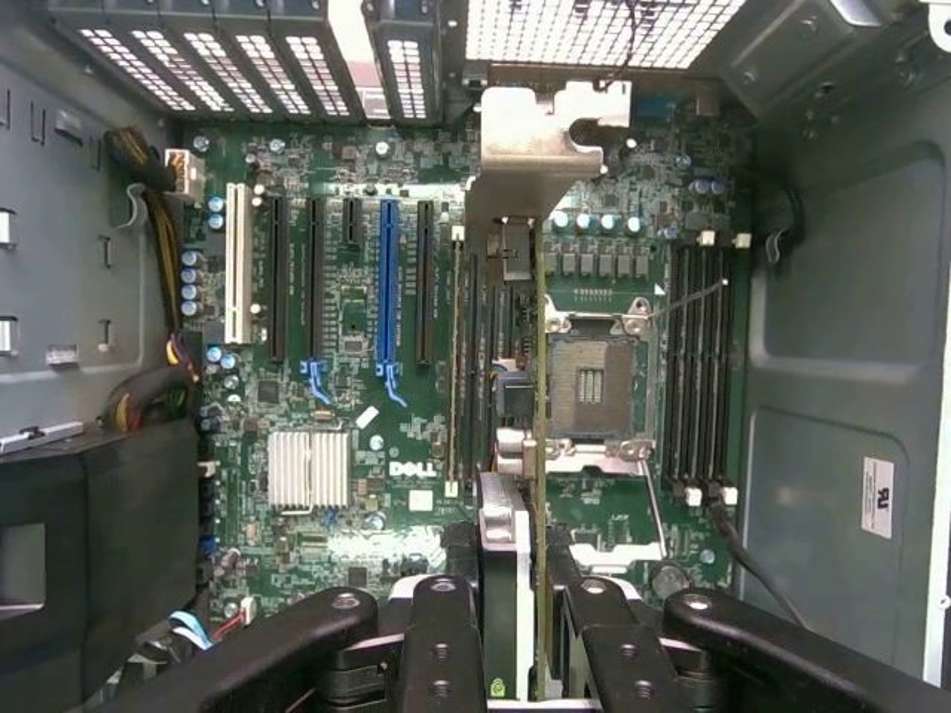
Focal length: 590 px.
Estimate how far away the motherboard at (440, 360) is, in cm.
33.3
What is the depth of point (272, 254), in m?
0.317
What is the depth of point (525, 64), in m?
0.292
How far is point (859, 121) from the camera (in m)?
0.249
